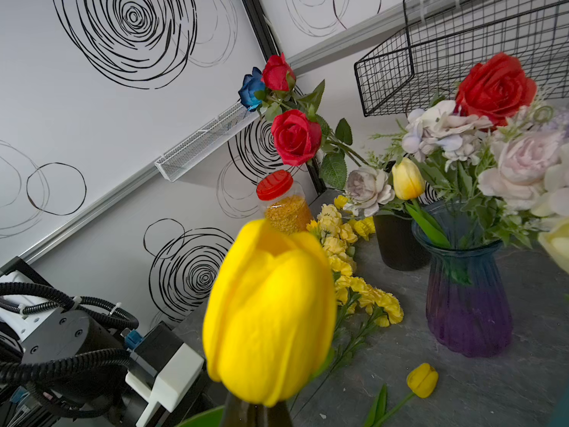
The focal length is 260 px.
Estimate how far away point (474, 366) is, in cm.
38.5
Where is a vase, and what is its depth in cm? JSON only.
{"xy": [468, 310], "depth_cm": 35.1}
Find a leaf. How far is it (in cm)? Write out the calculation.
Position in the image: (332, 173)
Opposite edges: (333, 152), (333, 187)
Size in the image = 187 - 152 = 35 px
Real size ≈ 4.7 cm
Distance from the camera = focal length × real size / size in the image = 260 × 4.7 / 35 = 34.9 cm
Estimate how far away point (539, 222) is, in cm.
21.7
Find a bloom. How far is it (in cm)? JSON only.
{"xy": [279, 360], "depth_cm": 6.5}
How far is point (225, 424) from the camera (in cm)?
6.5
